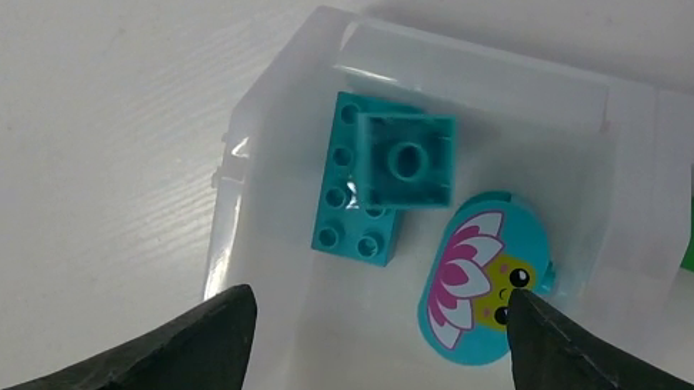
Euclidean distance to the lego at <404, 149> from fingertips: 7 centimeters
